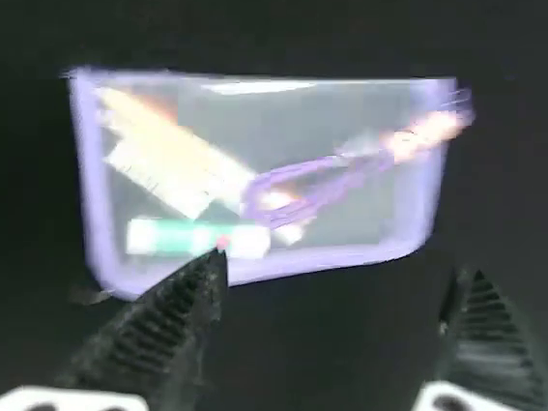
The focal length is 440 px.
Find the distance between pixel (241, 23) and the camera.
10.6in
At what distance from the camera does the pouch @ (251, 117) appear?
10.9in
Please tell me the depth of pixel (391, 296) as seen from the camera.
13.2in
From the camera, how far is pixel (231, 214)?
11.2in
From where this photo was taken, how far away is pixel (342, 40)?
11.4in
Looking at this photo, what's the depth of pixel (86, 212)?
10.1in
